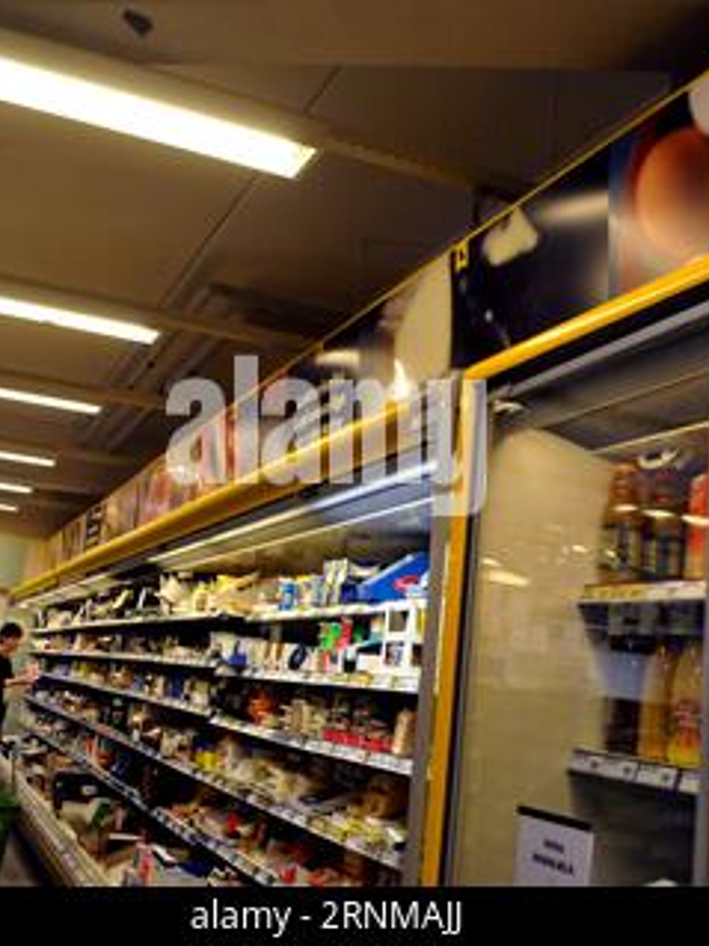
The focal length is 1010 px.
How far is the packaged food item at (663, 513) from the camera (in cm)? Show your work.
Opposite edges: (666, 464), (667, 579)
Actual size ≈ 26.7 cm
Apparent size = √((667 − 666)² + (579 − 464)²) = 115 px
Distance from the camera = focal length × actual size / apparent size = 1010 × 26.7 / 115 = 234.5 cm
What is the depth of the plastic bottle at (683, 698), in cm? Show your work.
Opposite edges: (685, 645), (682, 767)
Actual size ≈ 26.0 cm
Apparent size = √((685 − 682)² + (767 − 645)²) = 122 px
Distance from the camera = focal length × actual size / apparent size = 1010 × 26.0 / 122 = 215.2 cm
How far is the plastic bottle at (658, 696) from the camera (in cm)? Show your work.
Opposite edges: (660, 644), (650, 761)
Actual size ≈ 26.2 cm
Apparent size = √((660 − 650)² + (761 − 644)²) = 117 px
Distance from the camera = focal length × actual size / apparent size = 1010 × 26.2 / 117 = 226.2 cm
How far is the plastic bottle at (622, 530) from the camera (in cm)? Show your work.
Opposite edges: (620, 464), (620, 583)
Actual size ≈ 28.8 cm
Apparent size = 583 − 464 = 119 px
Distance from the camera = focal length × actual size / apparent size = 1010 × 28.8 / 119 = 244.4 cm
